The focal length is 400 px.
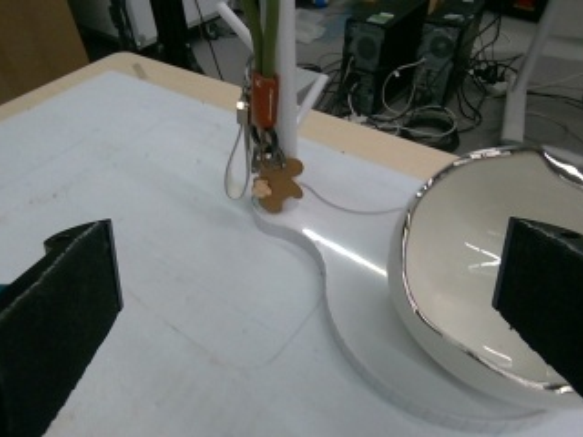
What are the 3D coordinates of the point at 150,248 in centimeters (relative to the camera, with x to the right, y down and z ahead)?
(-11.6, 2.5, 31.7)

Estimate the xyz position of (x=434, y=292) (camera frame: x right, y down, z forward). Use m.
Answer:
(0.093, 0.048, 0.265)

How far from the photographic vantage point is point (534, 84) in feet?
5.981

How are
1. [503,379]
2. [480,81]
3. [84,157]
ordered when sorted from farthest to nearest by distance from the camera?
[480,81] → [84,157] → [503,379]

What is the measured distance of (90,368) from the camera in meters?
0.247

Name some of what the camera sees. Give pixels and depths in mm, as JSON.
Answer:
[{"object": "brown gingerbread charm", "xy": [279, 182], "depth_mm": 305}, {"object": "upright post", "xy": [285, 75], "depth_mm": 243}, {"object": "shiny silver bowl", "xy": [469, 264], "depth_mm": 266}]

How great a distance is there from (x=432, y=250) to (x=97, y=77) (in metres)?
0.520

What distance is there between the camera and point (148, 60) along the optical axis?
2.057 feet

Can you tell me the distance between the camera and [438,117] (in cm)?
158.7

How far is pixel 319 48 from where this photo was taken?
7.239 ft

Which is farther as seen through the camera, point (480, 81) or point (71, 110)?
point (480, 81)

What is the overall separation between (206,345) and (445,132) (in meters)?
1.494

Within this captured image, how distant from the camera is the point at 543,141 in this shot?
4.953ft

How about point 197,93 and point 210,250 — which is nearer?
point 210,250

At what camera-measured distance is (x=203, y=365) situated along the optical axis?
0.252m

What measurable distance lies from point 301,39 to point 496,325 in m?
2.338

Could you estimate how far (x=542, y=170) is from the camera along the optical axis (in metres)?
0.221

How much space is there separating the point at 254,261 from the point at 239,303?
3.8 centimetres
